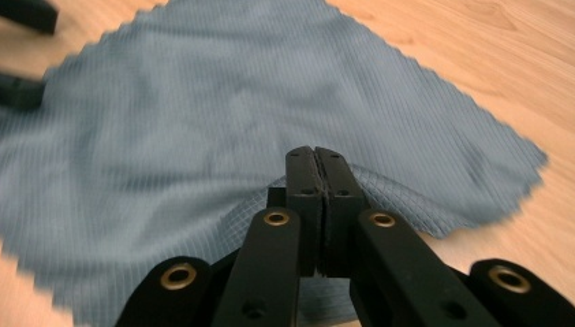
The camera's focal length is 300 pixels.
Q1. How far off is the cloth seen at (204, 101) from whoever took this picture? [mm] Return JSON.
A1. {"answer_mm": 175}

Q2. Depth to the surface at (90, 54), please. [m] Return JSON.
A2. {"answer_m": 0.190}

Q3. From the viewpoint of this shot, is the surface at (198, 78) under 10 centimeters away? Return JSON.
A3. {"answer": false}

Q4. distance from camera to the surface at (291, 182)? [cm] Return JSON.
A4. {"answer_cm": 8.5}

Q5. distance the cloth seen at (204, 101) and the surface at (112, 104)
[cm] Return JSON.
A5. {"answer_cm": 5.3}

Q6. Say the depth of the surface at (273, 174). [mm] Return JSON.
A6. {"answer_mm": 156}

